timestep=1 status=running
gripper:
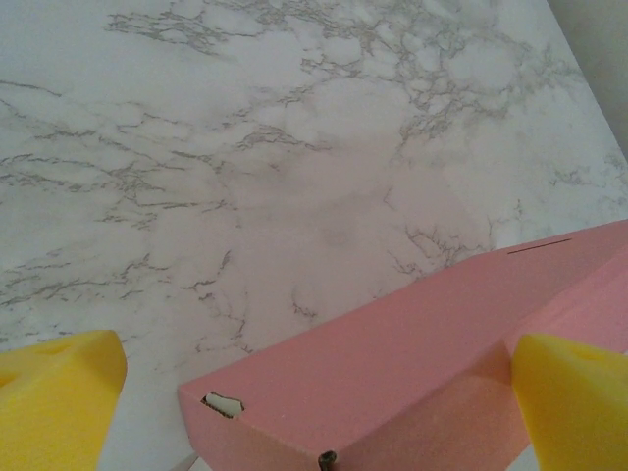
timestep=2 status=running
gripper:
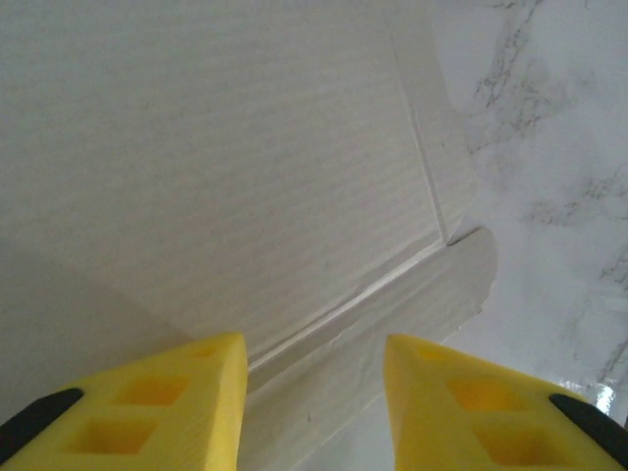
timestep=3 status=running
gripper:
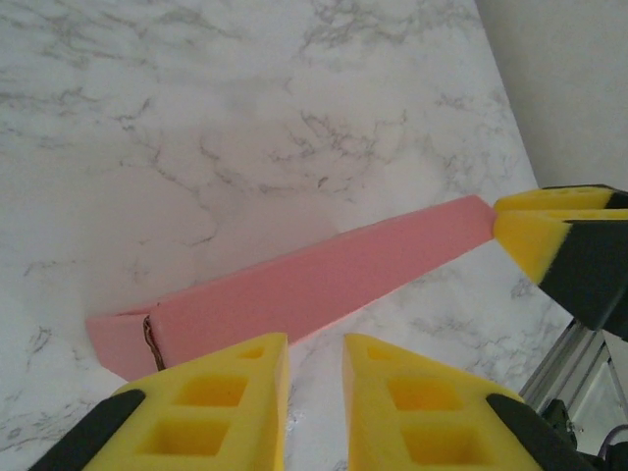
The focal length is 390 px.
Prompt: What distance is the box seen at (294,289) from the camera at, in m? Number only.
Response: 0.154

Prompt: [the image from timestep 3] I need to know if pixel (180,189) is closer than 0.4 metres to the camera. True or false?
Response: True.

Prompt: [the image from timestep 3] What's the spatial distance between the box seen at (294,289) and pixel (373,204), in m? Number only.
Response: 0.228

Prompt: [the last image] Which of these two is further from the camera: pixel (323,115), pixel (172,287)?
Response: pixel (323,115)

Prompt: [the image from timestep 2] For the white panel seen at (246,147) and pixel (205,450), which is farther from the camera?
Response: white panel seen at (246,147)

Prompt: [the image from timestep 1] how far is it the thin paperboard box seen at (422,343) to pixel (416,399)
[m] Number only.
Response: 0.037

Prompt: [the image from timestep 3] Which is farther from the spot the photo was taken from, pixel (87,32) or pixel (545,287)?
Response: pixel (87,32)

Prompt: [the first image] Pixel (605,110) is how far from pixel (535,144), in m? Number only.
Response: 0.240

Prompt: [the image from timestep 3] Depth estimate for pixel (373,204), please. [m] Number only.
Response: 0.366

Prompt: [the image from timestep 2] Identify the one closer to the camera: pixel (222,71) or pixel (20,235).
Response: pixel (20,235)

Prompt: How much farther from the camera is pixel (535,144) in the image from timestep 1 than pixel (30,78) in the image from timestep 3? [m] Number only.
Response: 0.169

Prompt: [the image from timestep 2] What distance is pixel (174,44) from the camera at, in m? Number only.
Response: 0.091

